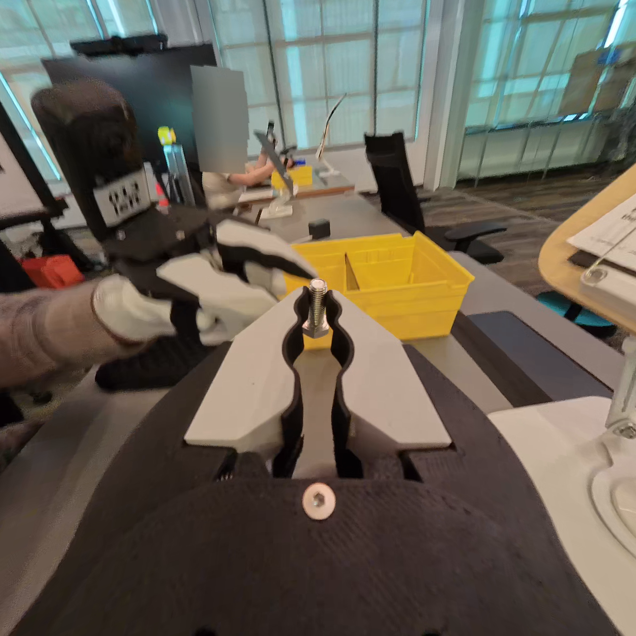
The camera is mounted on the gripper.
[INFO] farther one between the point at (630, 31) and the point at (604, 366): the point at (630, 31)
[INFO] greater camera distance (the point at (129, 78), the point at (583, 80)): the point at (583, 80)
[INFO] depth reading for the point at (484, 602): 39 mm
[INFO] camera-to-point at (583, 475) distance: 236 mm
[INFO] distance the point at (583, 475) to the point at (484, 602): 305 mm
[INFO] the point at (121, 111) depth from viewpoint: 153 mm
